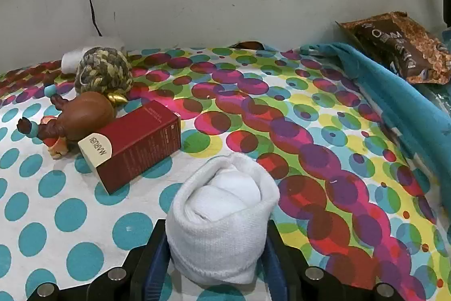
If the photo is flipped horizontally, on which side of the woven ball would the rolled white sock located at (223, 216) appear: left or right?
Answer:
left
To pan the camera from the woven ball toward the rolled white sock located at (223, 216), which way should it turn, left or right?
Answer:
right
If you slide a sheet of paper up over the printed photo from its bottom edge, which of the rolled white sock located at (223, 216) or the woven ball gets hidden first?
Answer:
the rolled white sock
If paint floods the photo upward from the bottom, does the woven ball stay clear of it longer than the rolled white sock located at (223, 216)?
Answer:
yes
